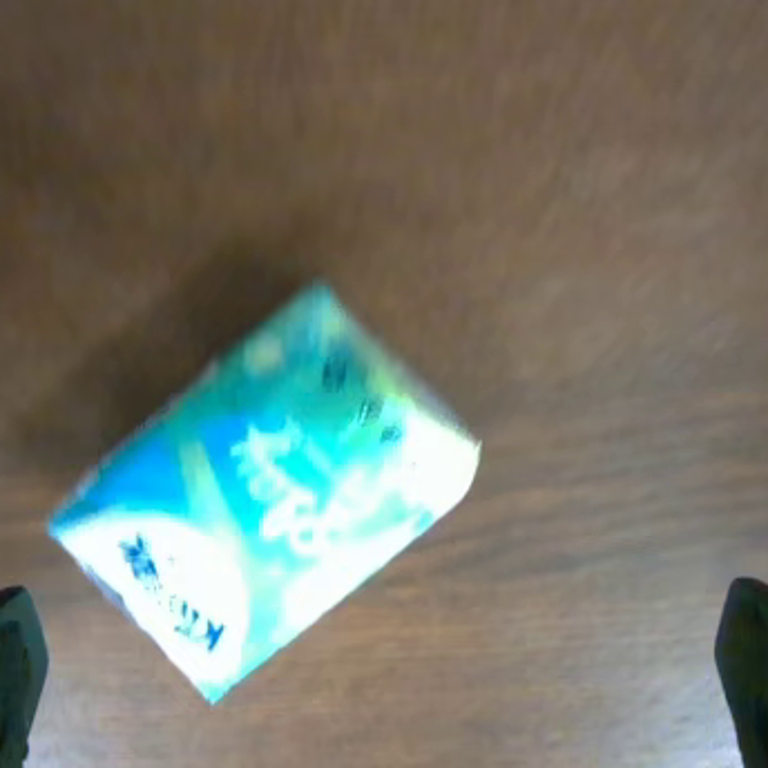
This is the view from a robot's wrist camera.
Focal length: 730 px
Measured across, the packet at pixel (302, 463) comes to 0.053 metres.
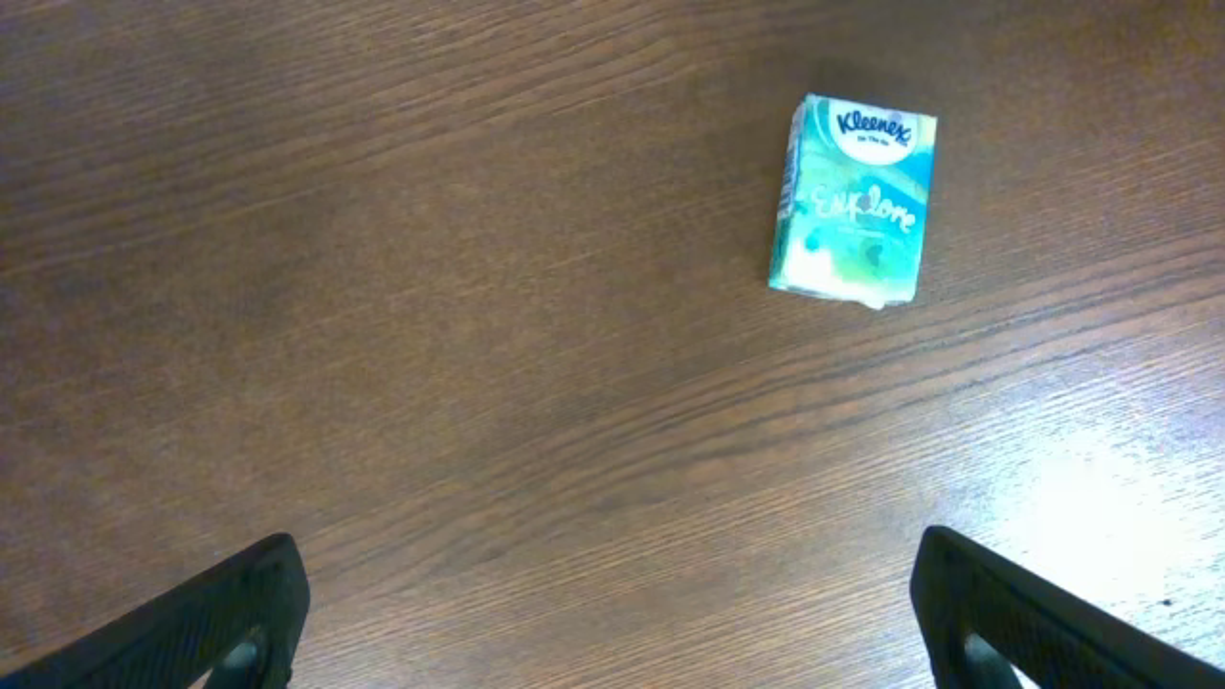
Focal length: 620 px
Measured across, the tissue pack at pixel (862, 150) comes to 0.055 metres.
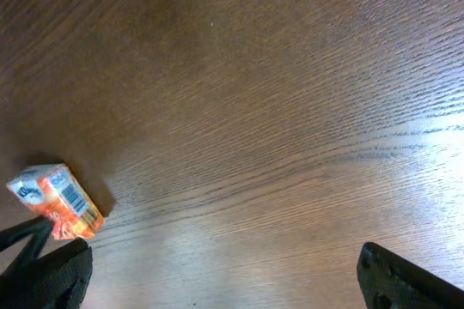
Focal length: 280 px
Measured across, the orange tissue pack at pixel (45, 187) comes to 0.043 metres.
